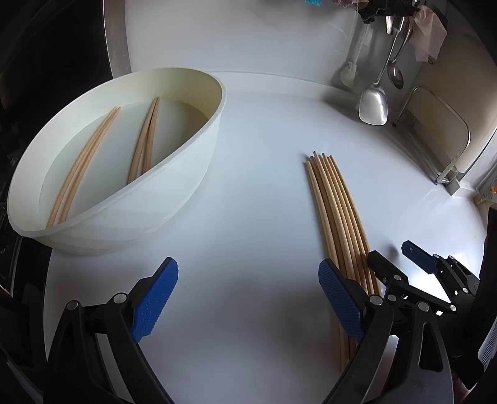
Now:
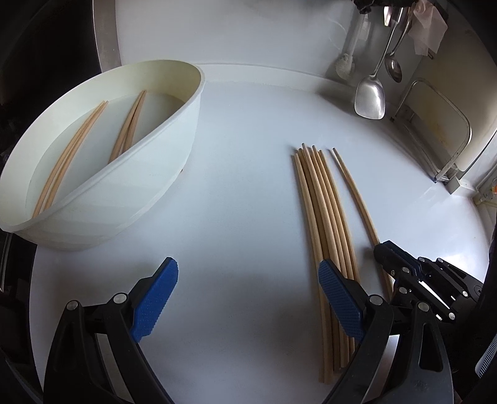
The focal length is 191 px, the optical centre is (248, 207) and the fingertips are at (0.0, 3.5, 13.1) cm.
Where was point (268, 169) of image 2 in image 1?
[283, 177]
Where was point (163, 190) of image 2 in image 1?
[188, 196]
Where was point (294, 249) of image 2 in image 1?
[310, 250]
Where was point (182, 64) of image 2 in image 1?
[198, 73]
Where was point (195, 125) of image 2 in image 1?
[216, 135]
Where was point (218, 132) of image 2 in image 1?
[234, 140]
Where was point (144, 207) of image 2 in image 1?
[171, 212]
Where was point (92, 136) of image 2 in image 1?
[107, 141]
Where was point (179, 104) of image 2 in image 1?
[196, 113]
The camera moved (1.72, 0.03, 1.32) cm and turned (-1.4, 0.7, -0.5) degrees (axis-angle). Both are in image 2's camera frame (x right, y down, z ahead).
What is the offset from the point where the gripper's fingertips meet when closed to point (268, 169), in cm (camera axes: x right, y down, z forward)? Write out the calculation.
In image 1: (283, 177)
Lens distortion: too large to triangulate
Depth ≈ 20.2 cm
Right of the camera = (x - centre x) · depth / focal length = (268 - 248) · 20.2 / 191 = 2.1 cm
Down from the camera = (y - centre y) · depth / focal length = (169 - 207) · 20.2 / 191 = -4.0 cm
From the fingertips = (right, down, depth) - fingertips = (2.1, -4.0, 20.2) - (0.0, 3.5, 13.1) = (2.1, -7.5, 7.1) cm
Would the fingertips close on that exact spot? no
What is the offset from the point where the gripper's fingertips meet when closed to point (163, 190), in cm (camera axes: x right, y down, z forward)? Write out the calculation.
In image 1: (188, 196)
Lens distortion: too large to triangulate
Depth ≈ 15.2 cm
Right of the camera ≈ -7.3 cm
Down from the camera ≈ -1.5 cm
From the fingertips = (right, down, depth) - fingertips = (-7.3, -1.5, 15.2) - (0.0, 3.5, 13.1) = (-7.3, -5.0, 2.1) cm
Would the fingertips close on that exact spot? no
